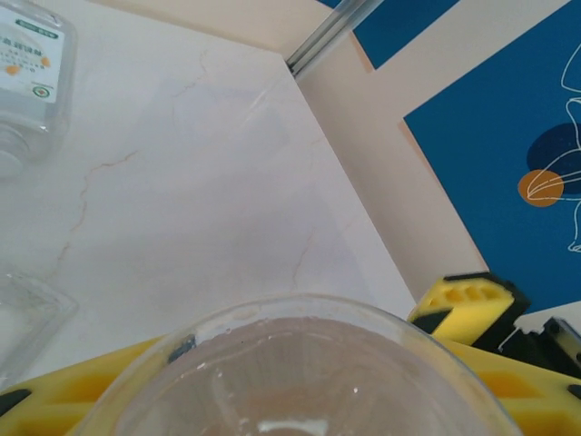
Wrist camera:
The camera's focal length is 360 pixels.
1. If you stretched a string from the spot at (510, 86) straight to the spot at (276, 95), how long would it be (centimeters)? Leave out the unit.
39.1
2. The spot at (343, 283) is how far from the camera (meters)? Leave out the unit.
0.534
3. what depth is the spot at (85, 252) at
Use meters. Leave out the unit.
0.305
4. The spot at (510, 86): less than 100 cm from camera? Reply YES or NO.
YES.
